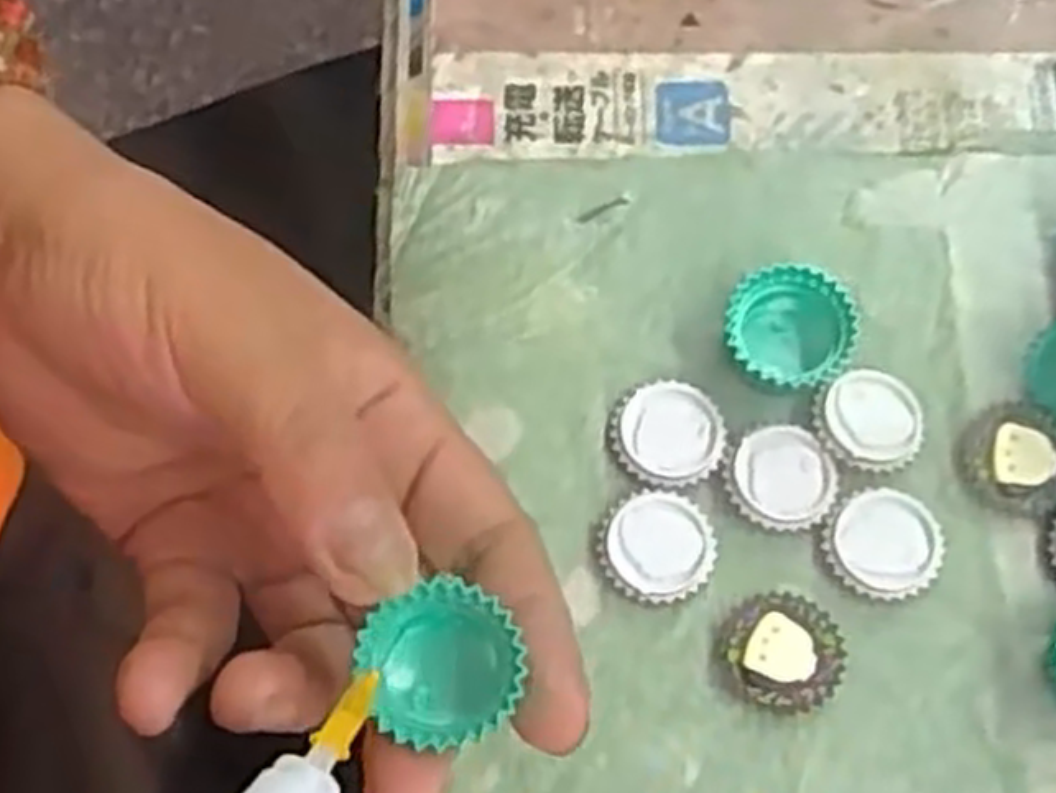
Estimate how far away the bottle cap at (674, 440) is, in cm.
31.7
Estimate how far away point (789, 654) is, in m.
0.299
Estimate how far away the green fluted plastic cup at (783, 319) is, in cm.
31.9
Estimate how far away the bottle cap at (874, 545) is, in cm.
30.8
